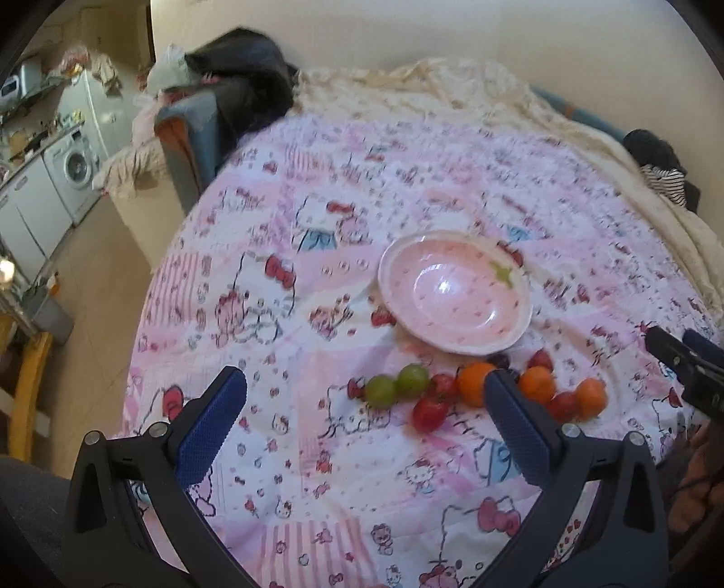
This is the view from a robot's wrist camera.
At what distance from the camera does point (484, 144) appear? Give it in cm. Answer: 64.7 centimeters
From the camera's point of view, is the pink plate located at (454, 291) or the cream blanket located at (452, 86) farther away? Answer: the cream blanket
What is the depth value of the pink cartoon-print quilt located at (281, 281)? Give it in cm. Answer: 32.1 centimeters
What distance is point (335, 65) from the camera at? Give it in cm. Answer: 115.3 centimeters
the depth at point (501, 342)? Give it in cm. Answer: 27.2 centimeters
What's the spatial distance between point (431, 98) and point (158, 445)? Give it in cm. Answer: 139.7 centimeters
I need the depth offset of point (431, 98) relative to point (424, 421), please. Give it in cm. Answer: 81.9 centimeters
